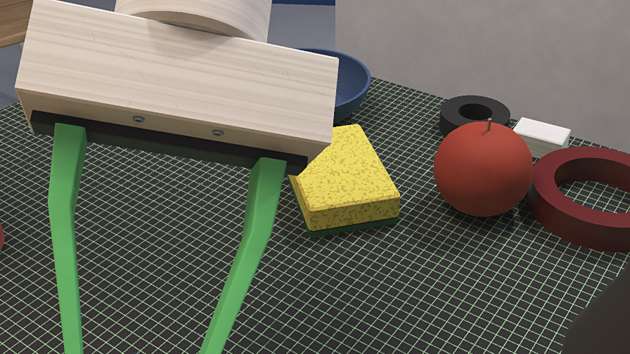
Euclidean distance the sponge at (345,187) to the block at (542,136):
20 cm.
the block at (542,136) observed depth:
64 cm.
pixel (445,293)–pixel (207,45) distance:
28 cm.
